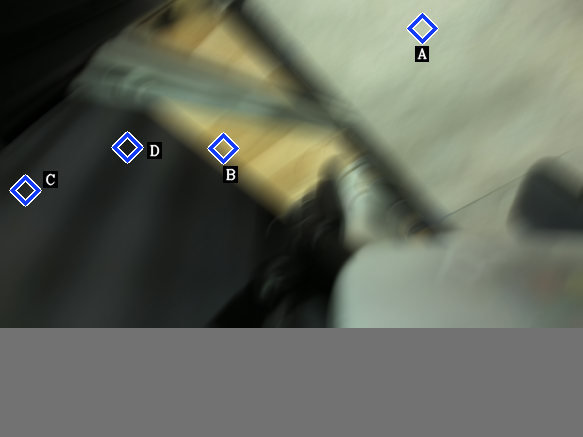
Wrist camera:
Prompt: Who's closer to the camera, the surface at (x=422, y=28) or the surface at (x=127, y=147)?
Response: the surface at (x=422, y=28)

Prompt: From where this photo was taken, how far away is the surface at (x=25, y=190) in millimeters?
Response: roughly 338 millimetres

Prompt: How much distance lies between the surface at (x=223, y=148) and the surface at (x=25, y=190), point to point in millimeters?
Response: roughly 211 millimetres

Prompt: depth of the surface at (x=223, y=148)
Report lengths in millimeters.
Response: roughly 415 millimetres

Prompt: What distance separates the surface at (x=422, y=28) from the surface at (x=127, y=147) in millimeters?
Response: roughly 386 millimetres

